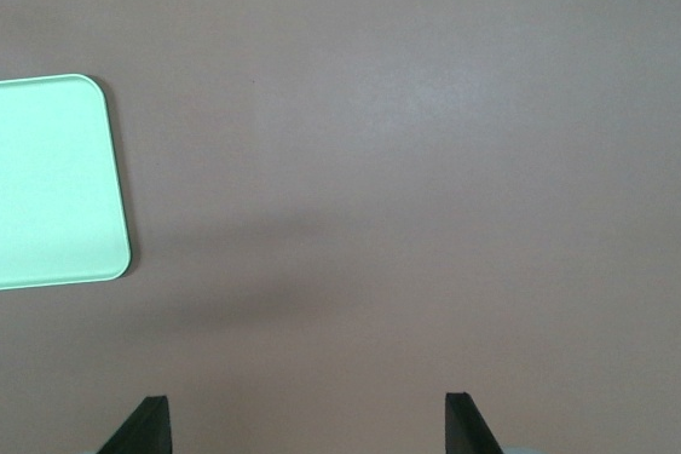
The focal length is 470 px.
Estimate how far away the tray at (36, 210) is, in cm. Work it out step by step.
Actual size ≈ 26.6 cm
Edge pixels: (21, 80), (41, 285)
Size in the image = √((41 - 21)² + (285 - 80)²) = 206 px
Depth = focal length × actual size / size in the image = 470 × 26.6 / 206 = 60.7 cm
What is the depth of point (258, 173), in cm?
60.2
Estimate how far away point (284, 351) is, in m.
0.64
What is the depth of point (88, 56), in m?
0.58
